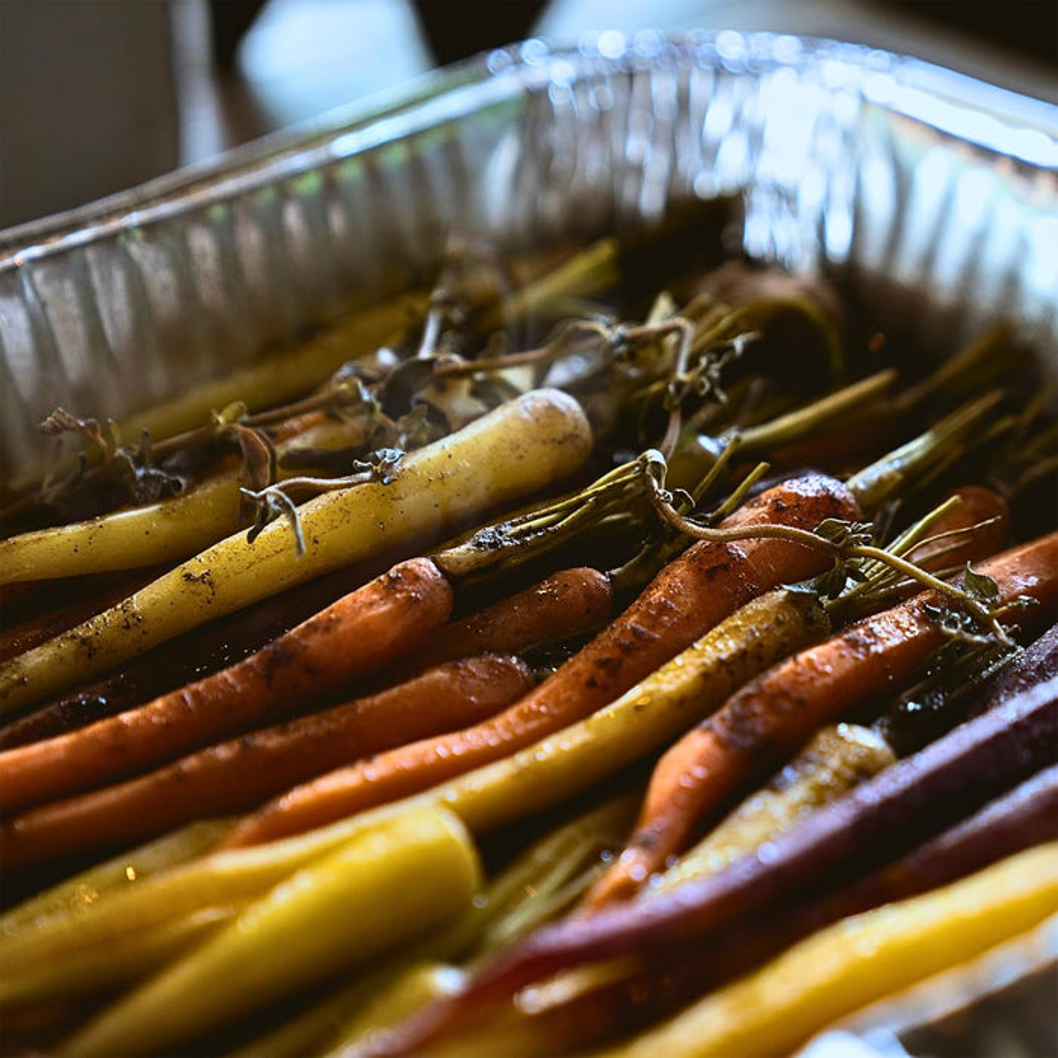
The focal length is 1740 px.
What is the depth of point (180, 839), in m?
0.324
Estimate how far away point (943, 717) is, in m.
0.345
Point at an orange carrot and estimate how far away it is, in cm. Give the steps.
Position in the image: (593, 665)
Edge pixels: (225, 842), (851, 502)
Size in pixels = sqrt((851 - 225)**2 + (842 - 502)**2) = 712 px
Actual size ~ 14.4 cm
Distance = focal length * actual size / size in pixels = 1740 * 14.4 / 712 = 35.2 cm
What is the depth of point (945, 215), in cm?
46.7
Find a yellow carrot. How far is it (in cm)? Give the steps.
Position in the image: (298, 934)
Edge pixels: (59, 1052), (470, 841)
Size in pixels = sqrt((470 - 59)**2 + (1052 - 841)**2) = 462 px
Actual size ~ 8.0 cm
Distance = focal length * actual size / size in pixels = 1740 * 8.0 / 462 = 30.1 cm
